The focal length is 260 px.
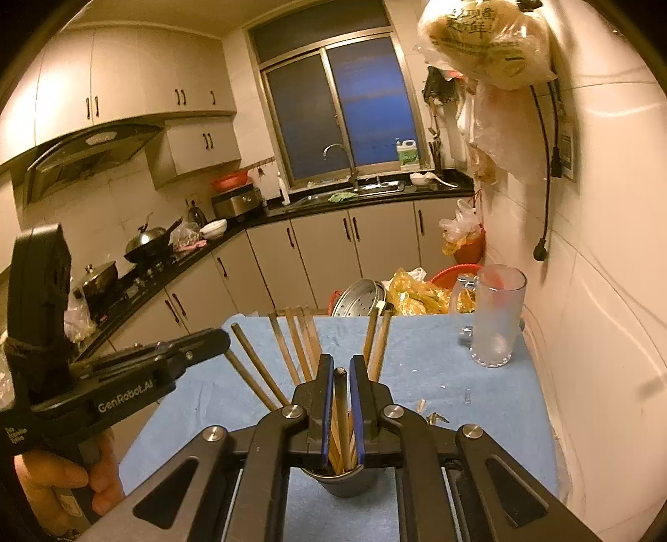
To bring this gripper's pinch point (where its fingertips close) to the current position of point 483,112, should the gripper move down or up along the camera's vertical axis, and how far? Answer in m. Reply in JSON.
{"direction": "up", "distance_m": 0.413}

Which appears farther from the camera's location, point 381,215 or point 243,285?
point 243,285

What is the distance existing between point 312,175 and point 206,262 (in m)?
1.14

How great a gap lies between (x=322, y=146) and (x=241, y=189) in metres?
0.75

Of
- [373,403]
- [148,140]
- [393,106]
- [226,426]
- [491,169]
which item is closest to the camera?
[373,403]

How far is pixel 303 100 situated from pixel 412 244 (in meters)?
1.41

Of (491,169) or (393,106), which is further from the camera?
(393,106)

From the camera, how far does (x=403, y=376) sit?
0.39 metres

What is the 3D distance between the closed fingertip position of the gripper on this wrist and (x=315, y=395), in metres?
0.04

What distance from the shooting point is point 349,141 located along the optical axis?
1.68 meters

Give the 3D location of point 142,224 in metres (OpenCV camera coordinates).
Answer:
(-1.297, -0.464, 1.295)

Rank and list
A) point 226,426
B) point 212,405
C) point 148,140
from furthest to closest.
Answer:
point 148,140 → point 212,405 → point 226,426

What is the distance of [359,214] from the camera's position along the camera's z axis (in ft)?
4.44

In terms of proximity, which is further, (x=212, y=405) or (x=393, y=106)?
(x=393, y=106)

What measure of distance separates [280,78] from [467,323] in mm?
2169

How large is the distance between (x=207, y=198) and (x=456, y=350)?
7.040 feet

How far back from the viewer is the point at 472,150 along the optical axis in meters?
0.77

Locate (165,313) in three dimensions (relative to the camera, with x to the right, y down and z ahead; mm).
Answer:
(-806, 90, 1004)

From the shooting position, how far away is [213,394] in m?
0.43

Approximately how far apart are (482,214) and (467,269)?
0.43 meters

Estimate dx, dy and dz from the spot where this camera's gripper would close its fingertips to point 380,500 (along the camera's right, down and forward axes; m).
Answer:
(0.049, 0.207, 0.097)

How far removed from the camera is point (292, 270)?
168.9 cm

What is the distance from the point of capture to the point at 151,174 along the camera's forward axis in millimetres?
1291

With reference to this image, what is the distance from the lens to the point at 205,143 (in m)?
1.44

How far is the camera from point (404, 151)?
1.56m

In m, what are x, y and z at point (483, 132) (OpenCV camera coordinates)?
(0.305, -0.339, 0.391)

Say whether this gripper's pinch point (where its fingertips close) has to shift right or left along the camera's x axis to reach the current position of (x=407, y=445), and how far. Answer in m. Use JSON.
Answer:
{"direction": "right", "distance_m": 0.018}
